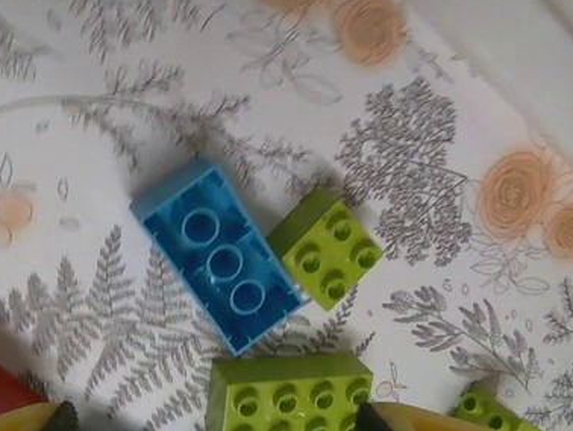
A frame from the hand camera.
**From the viewpoint of someone looking back toward the camera, is the small square lime green brick @ (326,246) left of the long blue brick @ (219,257)?**
Yes.

**Which way would a fan aimed from the small square lime green brick @ (326,246) at the long blue brick @ (219,257) push the air, left or right as seen by the camera?**
Left.

